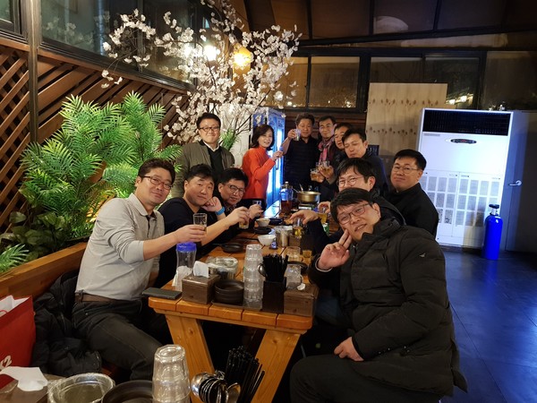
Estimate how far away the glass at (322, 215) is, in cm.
262.0
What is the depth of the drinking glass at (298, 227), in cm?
236.0
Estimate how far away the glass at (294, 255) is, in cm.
224.0
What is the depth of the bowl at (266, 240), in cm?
264.0
